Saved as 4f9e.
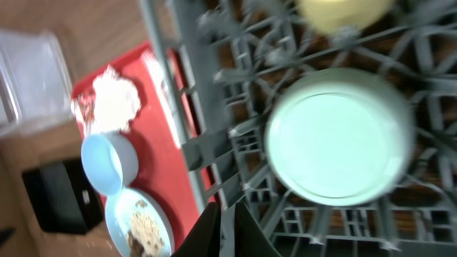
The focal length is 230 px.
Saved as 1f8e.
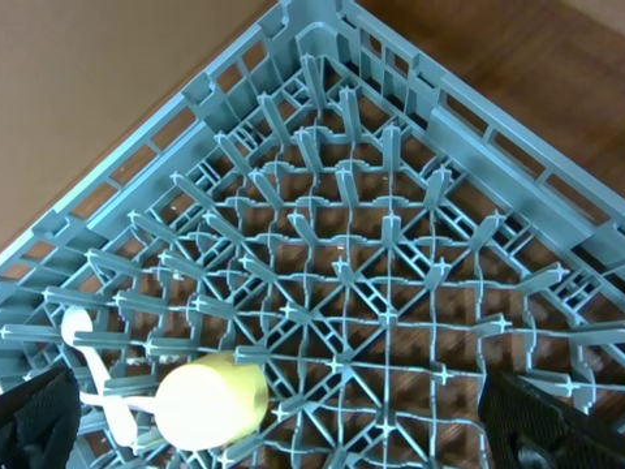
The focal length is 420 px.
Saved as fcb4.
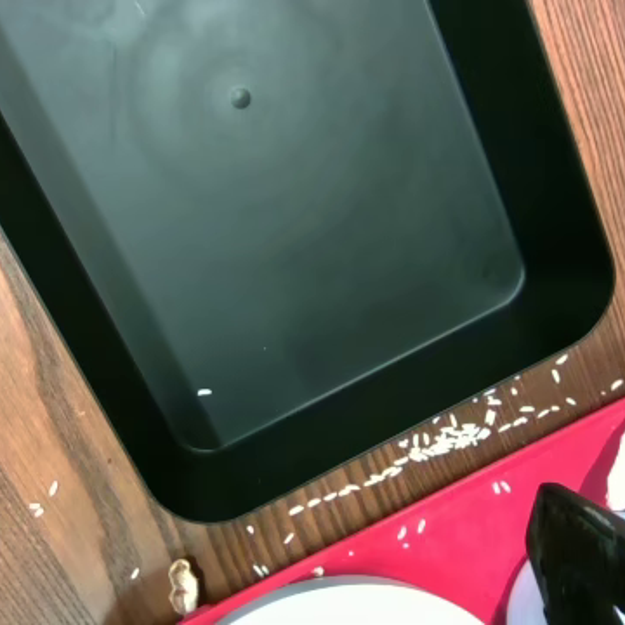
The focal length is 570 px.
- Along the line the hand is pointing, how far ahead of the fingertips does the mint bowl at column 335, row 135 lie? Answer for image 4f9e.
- Roughly 79 millimeters.
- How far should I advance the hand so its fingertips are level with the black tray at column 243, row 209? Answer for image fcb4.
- Looks like 147 millimeters.
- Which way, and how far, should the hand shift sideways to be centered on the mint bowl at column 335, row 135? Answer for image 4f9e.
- My estimate is 80 millimeters right.
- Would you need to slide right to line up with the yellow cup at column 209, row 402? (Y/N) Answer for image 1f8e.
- N.
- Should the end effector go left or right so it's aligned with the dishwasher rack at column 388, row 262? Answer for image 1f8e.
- I'm going with right.
